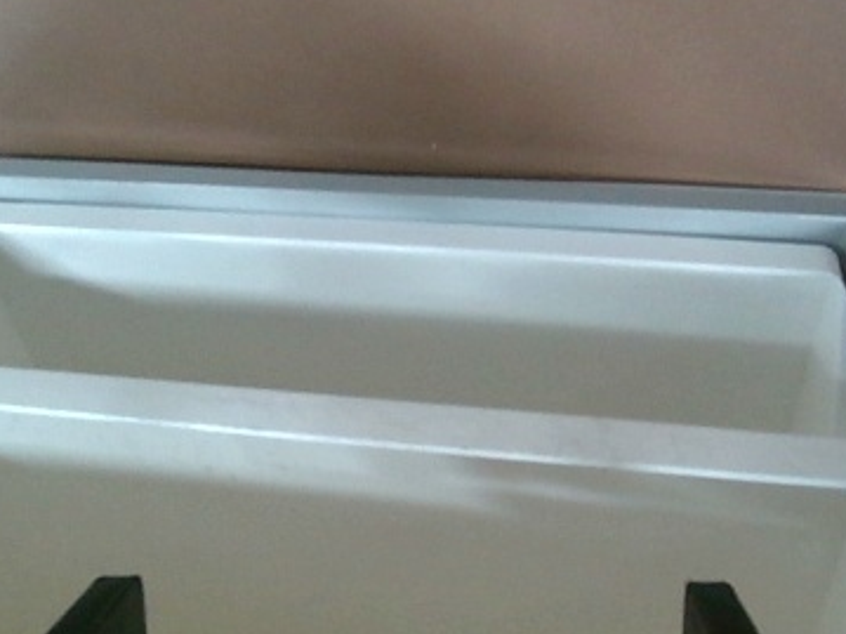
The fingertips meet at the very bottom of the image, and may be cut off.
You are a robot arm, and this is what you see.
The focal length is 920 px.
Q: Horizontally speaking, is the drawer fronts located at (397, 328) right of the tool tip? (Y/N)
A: N
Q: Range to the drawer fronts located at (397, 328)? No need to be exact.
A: Roughly 270 millimeters
